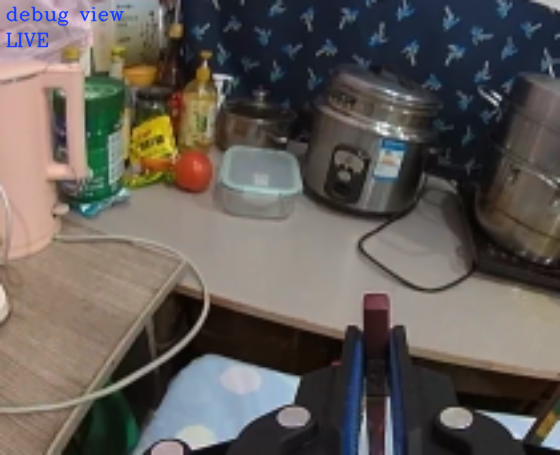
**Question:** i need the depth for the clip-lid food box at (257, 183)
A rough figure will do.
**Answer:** 705 mm

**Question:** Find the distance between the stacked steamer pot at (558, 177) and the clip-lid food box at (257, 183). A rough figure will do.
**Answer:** 511 mm

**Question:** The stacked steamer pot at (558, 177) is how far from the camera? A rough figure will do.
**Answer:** 557 mm

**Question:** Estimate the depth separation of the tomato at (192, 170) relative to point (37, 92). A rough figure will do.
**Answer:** 326 mm

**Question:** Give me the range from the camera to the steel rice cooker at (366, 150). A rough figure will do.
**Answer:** 709 mm

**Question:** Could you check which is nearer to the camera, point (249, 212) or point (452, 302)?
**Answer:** Point (452, 302)

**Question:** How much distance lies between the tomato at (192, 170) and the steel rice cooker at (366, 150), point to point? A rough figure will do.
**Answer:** 323 mm

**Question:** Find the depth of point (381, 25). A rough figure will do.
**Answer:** 856 mm

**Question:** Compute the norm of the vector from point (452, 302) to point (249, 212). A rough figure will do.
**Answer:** 374 mm

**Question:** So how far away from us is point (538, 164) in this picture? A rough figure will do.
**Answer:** 577 mm

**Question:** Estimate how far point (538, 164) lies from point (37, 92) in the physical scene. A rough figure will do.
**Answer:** 754 mm

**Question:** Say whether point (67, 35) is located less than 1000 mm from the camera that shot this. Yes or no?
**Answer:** Yes

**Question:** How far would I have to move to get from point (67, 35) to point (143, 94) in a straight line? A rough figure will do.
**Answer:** 216 mm

